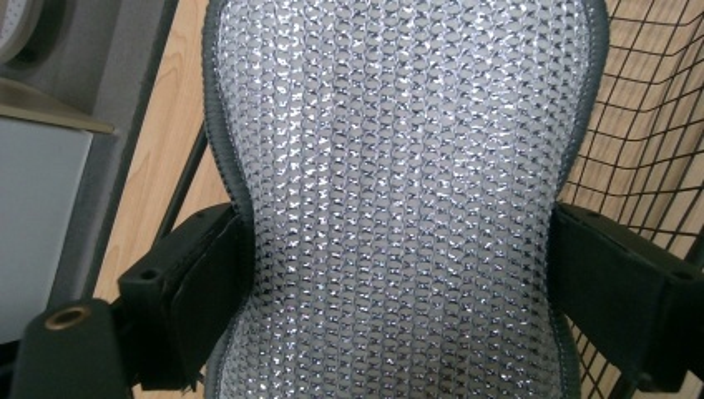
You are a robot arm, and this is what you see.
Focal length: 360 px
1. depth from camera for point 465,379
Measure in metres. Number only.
0.084
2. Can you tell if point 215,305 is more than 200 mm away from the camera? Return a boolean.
False
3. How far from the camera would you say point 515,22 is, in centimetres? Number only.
7.5
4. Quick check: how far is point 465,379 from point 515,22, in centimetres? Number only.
8.0
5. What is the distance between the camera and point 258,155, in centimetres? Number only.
7.9
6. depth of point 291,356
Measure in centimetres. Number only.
8.4
